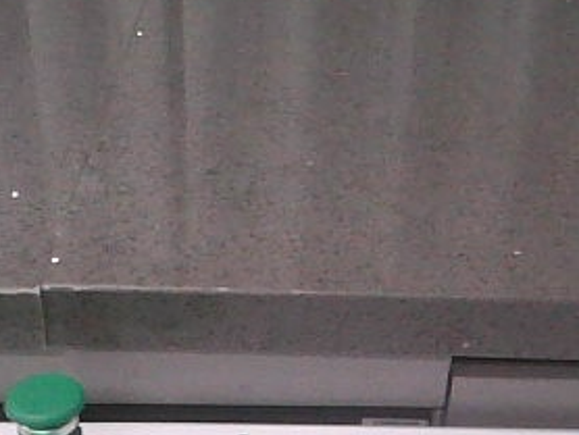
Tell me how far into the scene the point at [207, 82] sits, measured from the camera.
around 0.822 m
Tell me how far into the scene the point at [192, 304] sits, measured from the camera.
around 0.547 m
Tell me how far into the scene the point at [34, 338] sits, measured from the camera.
around 0.552 m
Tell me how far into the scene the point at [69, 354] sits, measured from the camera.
around 0.569 m
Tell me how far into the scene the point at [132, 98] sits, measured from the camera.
around 0.785 m
